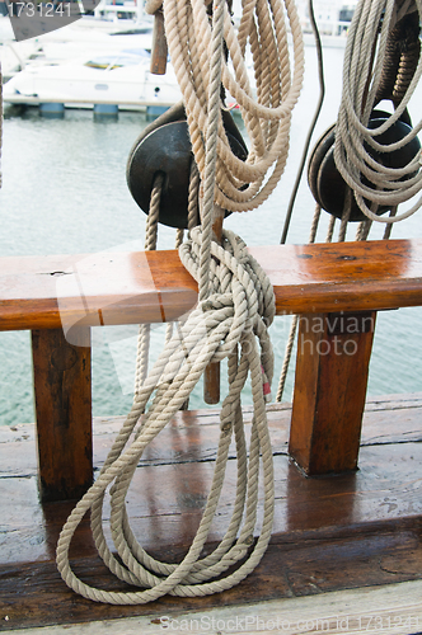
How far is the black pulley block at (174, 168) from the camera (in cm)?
122.7
